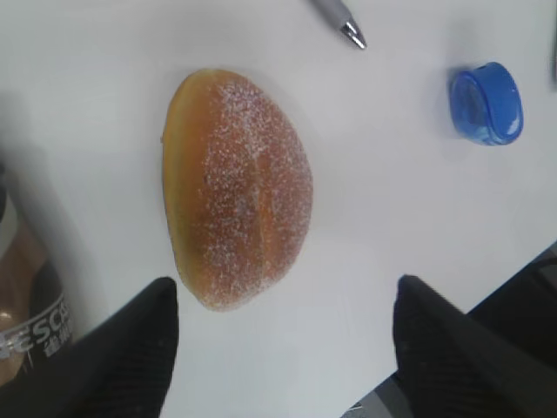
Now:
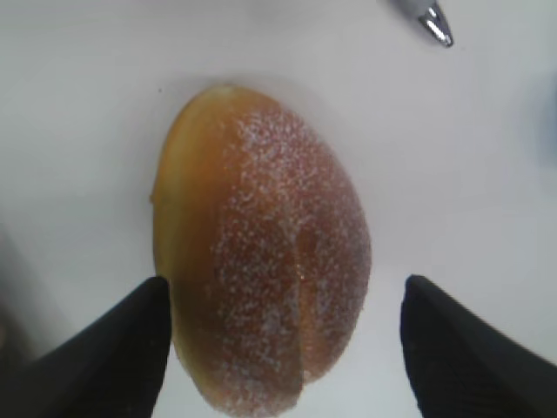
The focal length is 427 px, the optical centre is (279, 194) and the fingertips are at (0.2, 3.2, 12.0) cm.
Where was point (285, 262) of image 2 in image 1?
[248, 168]
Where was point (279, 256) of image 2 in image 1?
[245, 165]
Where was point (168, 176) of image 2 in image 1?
[173, 121]
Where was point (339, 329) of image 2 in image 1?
[288, 229]
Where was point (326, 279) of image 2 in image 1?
[278, 188]
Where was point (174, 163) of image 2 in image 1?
[178, 112]
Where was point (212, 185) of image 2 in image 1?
[202, 123]
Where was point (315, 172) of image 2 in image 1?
[269, 120]
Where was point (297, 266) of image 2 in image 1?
[257, 175]
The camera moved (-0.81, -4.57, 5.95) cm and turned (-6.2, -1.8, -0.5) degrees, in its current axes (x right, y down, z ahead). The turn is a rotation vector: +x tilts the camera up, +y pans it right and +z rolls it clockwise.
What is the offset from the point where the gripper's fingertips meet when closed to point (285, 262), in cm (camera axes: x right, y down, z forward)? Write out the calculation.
In image 1: (248, 168)
Lens distortion: small
With the camera's turn undone = (248, 168) rotated by (6.2, 1.8, 0.5) degrees = (262, 121)
Disparity in y = 121 - 262 = -141 px
Pixels from centre = 121 - 194 = -73 px
Depth = (focal length · move down - pixels from centre · move ahead) / disparity = (427 · (-4.57) - (-73) · 5.95) / (-141) = (-1951.39 - (-434.35)) / (-141) = -1517.04 / (-141) = 10.8 cm
Right of the camera = (x - centre x) · depth / focal length = (285 - 279) · 10.8 / 427 = 0.2 cm
Down from the camera = (y - centre y) · depth / focal length = (262 - 194) · 10.8 / 427 = 1.7 cm
Offset = (right, down, depth) - fingertips = (0.2, 1.7, 10.8) - (0.2, 3.2, 12.0) = (0.0, -1.5, -1.2) cm
If I closed now, would that point be between the fingertips? no
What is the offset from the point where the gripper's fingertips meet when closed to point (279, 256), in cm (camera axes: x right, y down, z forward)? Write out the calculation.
In image 1: (245, 165)
Lens distortion: small
With the camera's turn undone = (245, 165) rotated by (6.2, 1.8, 0.5) degrees = (259, 118)
Disparity in y = 118 - 256 = -138 px
Pixels from centre = 118 - 194 = -76 px
Depth = (focal length · move down - pixels from centre · move ahead) / disparity = (427 · (-4.57) - (-76) · 5.95) / (-138) = (-1951.39 - (-452.2)) / (-138) = -1499.19 / (-138) = 10.9 cm
Right of the camera = (x - centre x) · depth / focal length = (279 - 279) · 10.9 / 427 = 0.0 cm
Down from the camera = (y - centre y) · depth / focal length = (256 - 194) · 10.9 / 427 = 1.6 cm
Offset = (right, down, depth) - fingertips = (0.0, 1.6, 10.9) - (0.2, 3.2, 12.0) = (-0.2, -1.6, -1.1) cm
If I closed now, would that point be between the fingertips? no
